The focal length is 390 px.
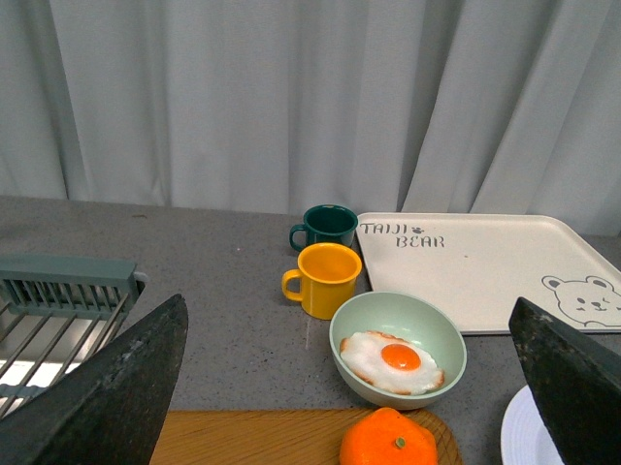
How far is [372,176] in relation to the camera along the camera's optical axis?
63.9 centimetres

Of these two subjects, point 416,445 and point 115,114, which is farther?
point 115,114

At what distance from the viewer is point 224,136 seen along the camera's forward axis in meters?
0.609

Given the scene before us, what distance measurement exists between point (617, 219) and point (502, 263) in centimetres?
26.4

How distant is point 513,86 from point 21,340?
77.2 cm

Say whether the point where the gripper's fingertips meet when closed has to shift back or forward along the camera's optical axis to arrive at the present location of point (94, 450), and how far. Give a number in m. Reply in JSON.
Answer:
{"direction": "back", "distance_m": 0.038}

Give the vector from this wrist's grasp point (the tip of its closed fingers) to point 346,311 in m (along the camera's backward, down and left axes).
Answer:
(-0.320, 0.061, -0.030)

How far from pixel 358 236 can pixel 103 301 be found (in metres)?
0.390

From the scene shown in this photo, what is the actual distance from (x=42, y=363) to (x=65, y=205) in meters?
0.323

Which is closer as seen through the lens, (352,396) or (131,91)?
(352,396)

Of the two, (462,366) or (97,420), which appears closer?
(97,420)

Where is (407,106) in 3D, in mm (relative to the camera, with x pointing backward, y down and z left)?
(-569, -195, -143)

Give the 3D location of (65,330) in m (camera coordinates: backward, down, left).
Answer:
(-0.516, 0.125, 0.328)

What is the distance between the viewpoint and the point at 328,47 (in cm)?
54.1

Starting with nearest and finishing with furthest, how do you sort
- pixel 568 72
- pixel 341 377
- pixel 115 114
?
1. pixel 341 377
2. pixel 568 72
3. pixel 115 114

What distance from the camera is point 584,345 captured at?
79 mm

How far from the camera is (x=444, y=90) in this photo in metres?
0.550

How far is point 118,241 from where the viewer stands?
0.601 m

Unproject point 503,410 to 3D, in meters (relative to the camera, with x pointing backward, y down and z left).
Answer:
(-0.389, 0.175, -0.196)

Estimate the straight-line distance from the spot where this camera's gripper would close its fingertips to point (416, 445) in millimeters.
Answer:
237

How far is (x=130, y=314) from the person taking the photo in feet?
1.566

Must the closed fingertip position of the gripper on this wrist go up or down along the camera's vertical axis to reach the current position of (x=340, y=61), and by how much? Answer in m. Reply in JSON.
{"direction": "up", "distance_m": 0.270}

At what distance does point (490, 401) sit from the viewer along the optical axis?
1.304 feet

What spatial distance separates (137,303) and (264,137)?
12.09 inches

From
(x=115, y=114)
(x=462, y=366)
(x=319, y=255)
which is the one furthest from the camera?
(x=115, y=114)

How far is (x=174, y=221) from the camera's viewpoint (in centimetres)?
66.0

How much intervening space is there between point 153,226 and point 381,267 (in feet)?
1.239
